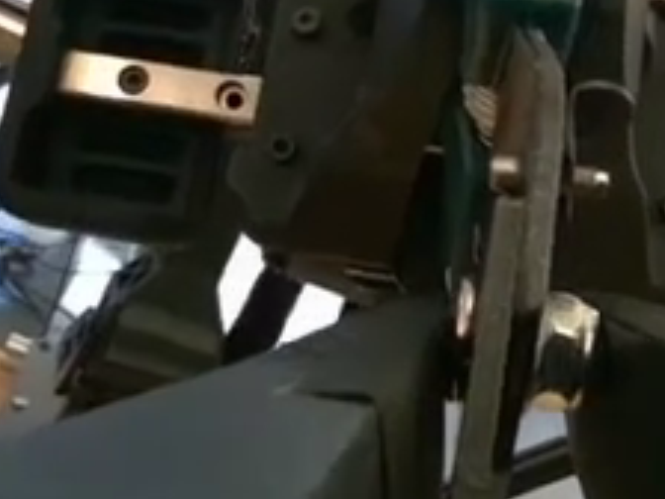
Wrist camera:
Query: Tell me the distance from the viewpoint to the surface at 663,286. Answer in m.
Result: 0.174 m
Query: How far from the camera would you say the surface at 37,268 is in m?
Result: 2.557 m
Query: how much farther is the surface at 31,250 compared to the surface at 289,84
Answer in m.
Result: 2.451 m
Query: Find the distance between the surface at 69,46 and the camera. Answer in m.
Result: 0.196 m
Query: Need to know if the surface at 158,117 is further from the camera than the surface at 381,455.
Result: Yes
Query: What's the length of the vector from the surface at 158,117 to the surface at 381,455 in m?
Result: 0.140 m
